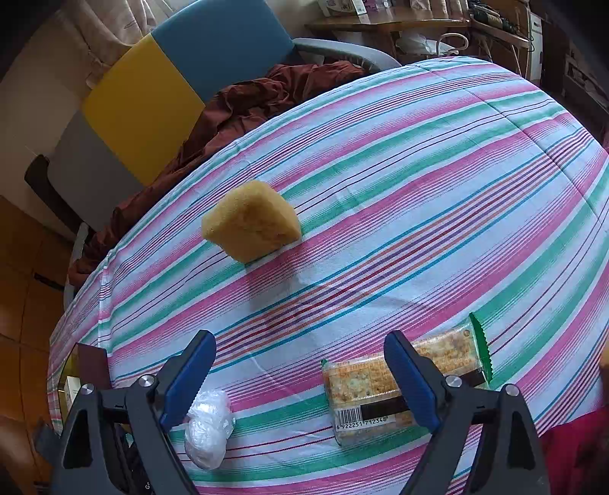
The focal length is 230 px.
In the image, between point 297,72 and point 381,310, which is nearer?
point 381,310

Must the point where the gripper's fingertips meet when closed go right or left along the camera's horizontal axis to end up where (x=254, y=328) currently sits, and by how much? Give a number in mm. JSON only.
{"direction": "left", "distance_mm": 37}

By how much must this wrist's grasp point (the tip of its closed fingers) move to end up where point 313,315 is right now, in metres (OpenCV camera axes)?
(0.009, 0.000, 0.041)

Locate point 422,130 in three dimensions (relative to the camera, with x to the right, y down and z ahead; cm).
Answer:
(13.4, -14.7, 19.7)

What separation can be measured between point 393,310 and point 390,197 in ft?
0.314

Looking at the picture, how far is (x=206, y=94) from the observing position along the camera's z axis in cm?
57.8

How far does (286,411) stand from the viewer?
14.7 cm

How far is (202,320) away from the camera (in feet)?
0.675

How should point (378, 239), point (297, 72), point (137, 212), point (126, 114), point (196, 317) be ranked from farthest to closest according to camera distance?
point (126, 114), point (297, 72), point (137, 212), point (196, 317), point (378, 239)

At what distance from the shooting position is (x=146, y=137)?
23.83 inches

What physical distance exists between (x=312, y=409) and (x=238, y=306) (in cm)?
10.5

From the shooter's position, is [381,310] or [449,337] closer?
[449,337]

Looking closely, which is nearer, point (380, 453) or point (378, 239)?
point (380, 453)

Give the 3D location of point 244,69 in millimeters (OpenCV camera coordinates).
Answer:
(-181, -646, 551)

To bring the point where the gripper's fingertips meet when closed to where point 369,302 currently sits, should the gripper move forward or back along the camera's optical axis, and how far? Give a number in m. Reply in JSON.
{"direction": "forward", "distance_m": 0.029}

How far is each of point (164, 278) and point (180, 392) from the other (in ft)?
0.700

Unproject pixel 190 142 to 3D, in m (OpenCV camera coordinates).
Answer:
(-0.232, -0.263, 0.412)

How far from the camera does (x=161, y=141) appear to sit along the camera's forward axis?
0.641m

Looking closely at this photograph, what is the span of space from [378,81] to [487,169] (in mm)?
221

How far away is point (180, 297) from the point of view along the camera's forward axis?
0.743 ft

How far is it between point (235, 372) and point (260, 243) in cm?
10.8

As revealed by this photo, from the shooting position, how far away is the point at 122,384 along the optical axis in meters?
0.213

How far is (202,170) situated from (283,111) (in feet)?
0.772

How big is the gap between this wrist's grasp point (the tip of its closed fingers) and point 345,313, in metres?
0.046

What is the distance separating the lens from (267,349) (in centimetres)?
17.2

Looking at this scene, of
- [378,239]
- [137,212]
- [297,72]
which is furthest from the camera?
[297,72]

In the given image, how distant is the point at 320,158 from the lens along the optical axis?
230mm
